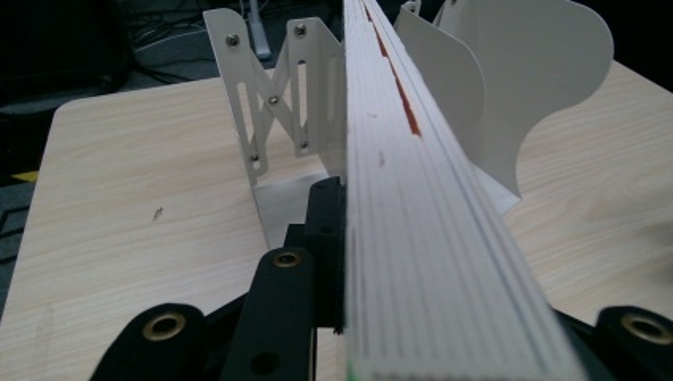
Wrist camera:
Input: What's the depth of the thick white book at pixel (x=413, y=197) in this frame? Tell me briefly.
Output: It's roughly 7.0 cm from the lens.
Input: distance from camera to pixel (x=132, y=69)? Tell me briefly.
Output: Maybe 140.2 cm.
Input: Is pixel (x=230, y=150) less than 20 cm out from the lens? Answer yes or no.
Output: No
Input: Estimate the distance from the camera to pixel (x=165, y=142). Tell me briefly.
Output: It's 38.0 cm away.
Input: Which is further off, pixel (x=53, y=199) or pixel (x=545, y=70)? Tell me briefly.
Output: Pixel (x=53, y=199), it's more distant.
Input: What is the distance between the thick white book at pixel (x=413, y=197) and pixel (x=53, y=199), measured point to point? Tell me briefly.
Output: Straight line: 38.0 cm.
